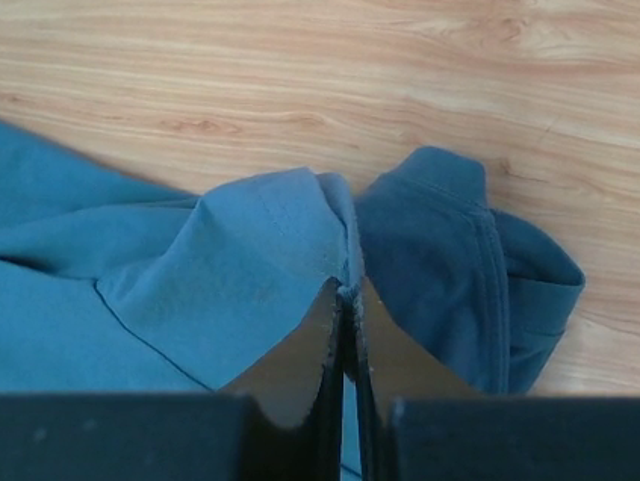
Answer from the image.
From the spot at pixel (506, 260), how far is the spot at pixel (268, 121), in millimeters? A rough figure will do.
156 mm
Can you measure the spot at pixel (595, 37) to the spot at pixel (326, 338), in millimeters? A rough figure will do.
262 mm
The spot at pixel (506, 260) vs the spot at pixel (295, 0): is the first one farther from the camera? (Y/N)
N
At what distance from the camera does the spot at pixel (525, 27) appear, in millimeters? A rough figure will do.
300 mm
